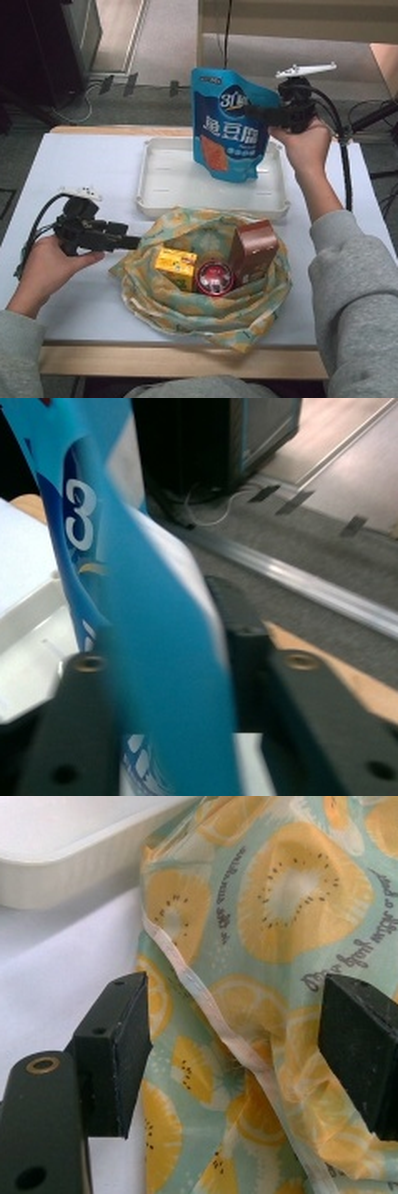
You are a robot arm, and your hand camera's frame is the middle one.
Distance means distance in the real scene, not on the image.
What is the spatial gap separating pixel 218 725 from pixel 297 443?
2.06m

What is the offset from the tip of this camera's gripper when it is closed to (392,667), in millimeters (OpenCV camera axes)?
(535, 189, 953)

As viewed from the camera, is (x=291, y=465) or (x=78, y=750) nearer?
(x=78, y=750)

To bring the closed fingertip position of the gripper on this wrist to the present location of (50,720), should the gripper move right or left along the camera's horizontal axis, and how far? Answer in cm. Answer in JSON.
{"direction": "left", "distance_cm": 2.0}

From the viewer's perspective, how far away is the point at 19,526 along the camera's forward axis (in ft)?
1.50

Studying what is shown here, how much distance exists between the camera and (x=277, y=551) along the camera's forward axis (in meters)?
1.39

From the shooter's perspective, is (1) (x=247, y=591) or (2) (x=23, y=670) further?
(1) (x=247, y=591)

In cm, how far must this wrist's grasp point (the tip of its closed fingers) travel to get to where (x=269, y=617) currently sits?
110.7

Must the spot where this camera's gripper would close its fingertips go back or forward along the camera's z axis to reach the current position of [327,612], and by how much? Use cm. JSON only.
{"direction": "forward", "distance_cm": 108.5}

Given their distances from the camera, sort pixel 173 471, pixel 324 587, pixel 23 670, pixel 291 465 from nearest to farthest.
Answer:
pixel 23 670 → pixel 324 587 → pixel 173 471 → pixel 291 465

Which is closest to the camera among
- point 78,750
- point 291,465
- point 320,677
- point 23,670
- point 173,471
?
point 78,750

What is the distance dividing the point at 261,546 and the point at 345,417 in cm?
116.2

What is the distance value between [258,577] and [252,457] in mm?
606

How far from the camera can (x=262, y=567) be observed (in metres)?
1.34

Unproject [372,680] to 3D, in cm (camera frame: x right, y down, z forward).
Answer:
(14.2, 6.9, 31.7)

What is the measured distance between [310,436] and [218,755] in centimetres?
212.9

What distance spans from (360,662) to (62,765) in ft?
3.75

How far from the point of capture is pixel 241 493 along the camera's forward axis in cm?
165.0

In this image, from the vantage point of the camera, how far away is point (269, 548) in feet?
4.60

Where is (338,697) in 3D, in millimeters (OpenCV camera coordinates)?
(25, 18, 68)

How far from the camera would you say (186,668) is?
7.1cm

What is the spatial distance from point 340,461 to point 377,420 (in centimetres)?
46.4

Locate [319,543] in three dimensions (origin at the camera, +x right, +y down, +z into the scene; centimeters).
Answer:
(44.4, -20.2, 141.0)

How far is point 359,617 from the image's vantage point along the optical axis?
3.856 feet

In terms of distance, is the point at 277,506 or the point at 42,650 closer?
the point at 42,650

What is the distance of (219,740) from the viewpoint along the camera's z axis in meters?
0.07

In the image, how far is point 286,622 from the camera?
1.18 meters
